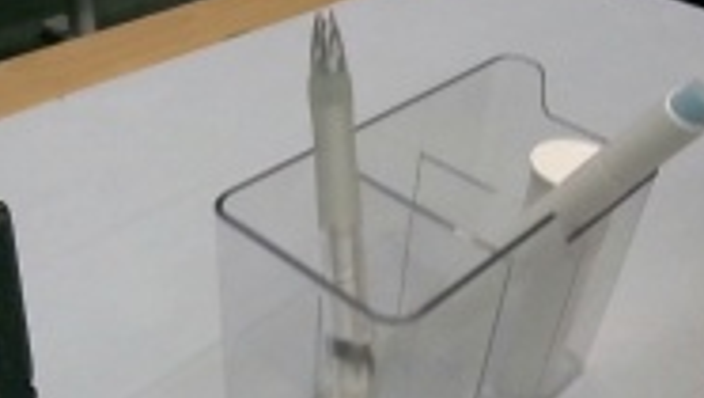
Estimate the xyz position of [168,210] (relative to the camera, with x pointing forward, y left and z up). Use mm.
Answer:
(367, 83, -5)

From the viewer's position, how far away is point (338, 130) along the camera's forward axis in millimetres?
216

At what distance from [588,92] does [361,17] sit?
0.160 metres

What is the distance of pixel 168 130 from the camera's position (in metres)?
0.423

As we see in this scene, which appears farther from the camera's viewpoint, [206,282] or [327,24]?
[206,282]

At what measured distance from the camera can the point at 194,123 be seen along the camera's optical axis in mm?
432

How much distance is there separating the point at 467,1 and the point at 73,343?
1.278 feet

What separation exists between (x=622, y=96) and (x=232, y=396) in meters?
0.332

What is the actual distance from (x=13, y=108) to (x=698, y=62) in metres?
0.410

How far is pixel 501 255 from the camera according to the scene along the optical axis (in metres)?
0.191

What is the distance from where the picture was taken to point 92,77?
1.655 feet

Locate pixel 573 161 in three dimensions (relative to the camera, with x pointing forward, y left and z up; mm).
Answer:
(266, -70, 11)

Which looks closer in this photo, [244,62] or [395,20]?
[244,62]

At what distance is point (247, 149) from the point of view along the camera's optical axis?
1.352 feet

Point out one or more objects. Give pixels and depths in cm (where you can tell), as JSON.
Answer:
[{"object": "holder", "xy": [459, 343], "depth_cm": 19.7}, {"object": "short white cylinder", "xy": [558, 168]}, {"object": "translucent pen", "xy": [334, 172], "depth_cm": 21.9}]

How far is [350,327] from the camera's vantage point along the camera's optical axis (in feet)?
0.578

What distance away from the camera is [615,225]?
0.243m

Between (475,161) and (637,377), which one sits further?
(637,377)
